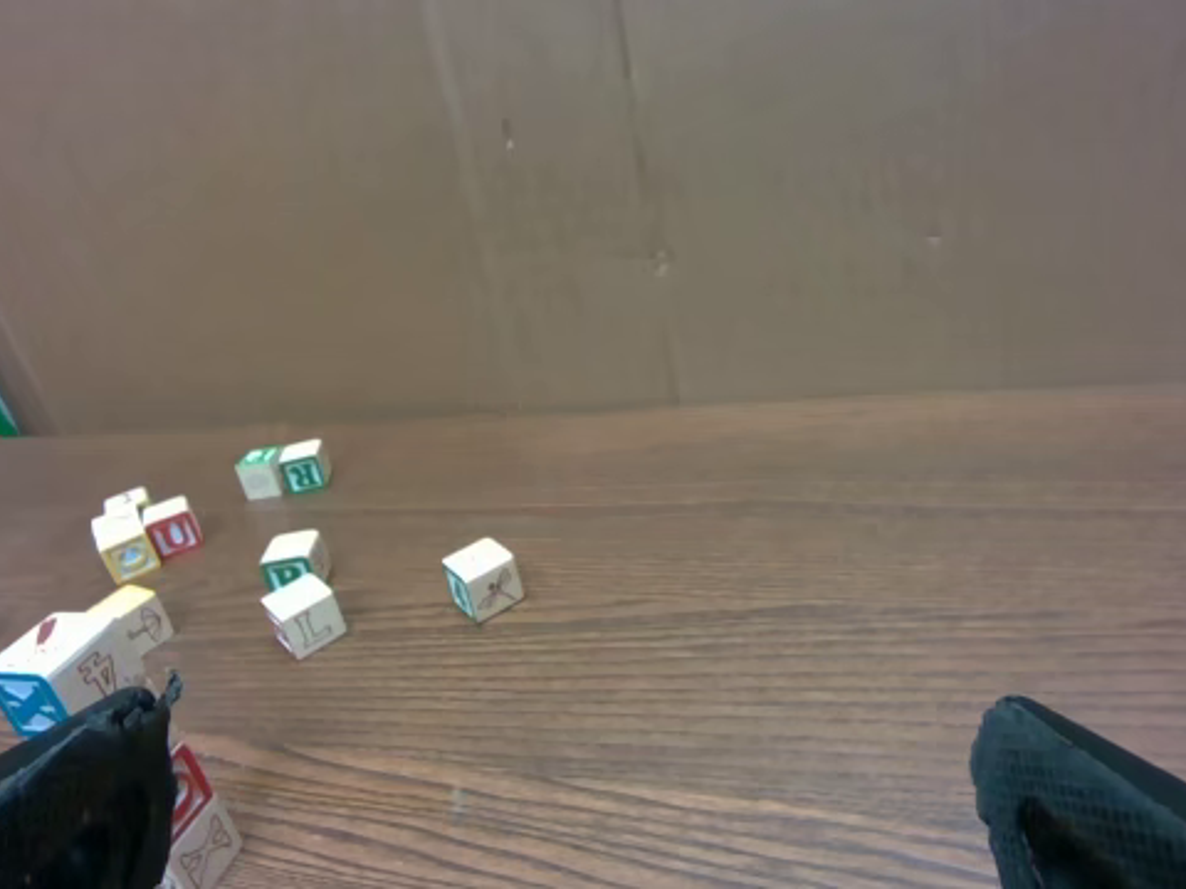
- the bird cube @ <483, 569> grasp width: 37 mm.
- the number cube @ <295, 556> depth (from camera): 475 mm.
